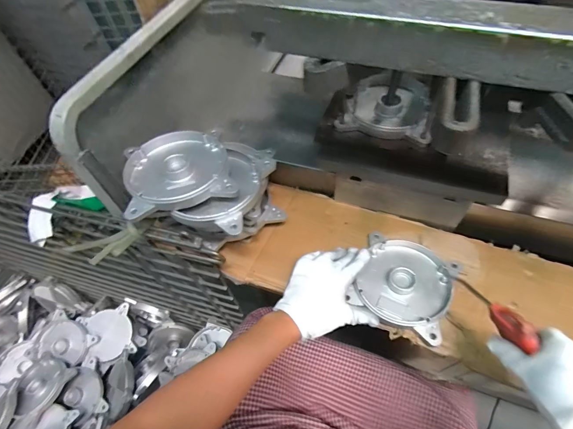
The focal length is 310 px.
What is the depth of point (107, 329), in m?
0.841
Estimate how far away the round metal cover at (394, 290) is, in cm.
46.0
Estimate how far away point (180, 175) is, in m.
0.425
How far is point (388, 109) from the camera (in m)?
0.489
